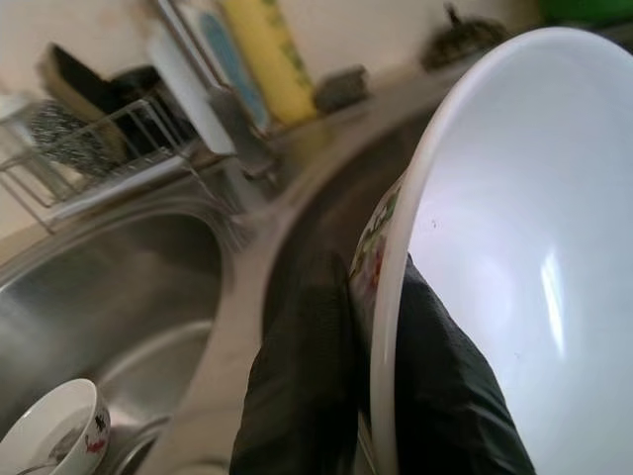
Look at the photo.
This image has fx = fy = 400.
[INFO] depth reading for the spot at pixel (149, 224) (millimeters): 394
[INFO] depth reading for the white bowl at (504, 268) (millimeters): 138
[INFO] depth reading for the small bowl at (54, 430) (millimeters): 413
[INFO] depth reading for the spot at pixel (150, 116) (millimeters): 395
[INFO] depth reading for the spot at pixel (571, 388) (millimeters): 134
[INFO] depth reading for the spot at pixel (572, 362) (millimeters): 137
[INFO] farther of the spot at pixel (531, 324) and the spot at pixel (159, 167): spot at pixel (159, 167)
